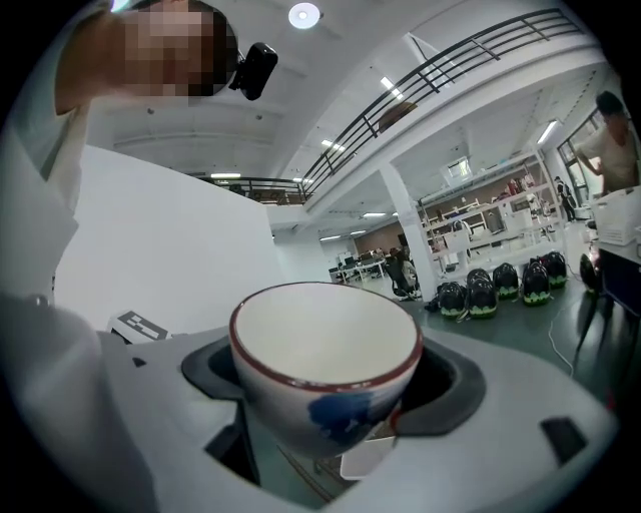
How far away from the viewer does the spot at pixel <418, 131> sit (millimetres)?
1637 mm
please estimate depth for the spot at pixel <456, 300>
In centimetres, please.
131.5 cm
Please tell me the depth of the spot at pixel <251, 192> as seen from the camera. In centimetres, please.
348.8 cm
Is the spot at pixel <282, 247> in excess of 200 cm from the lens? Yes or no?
yes
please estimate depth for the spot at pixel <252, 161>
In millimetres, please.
5374 mm
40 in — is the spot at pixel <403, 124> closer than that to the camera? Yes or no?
no
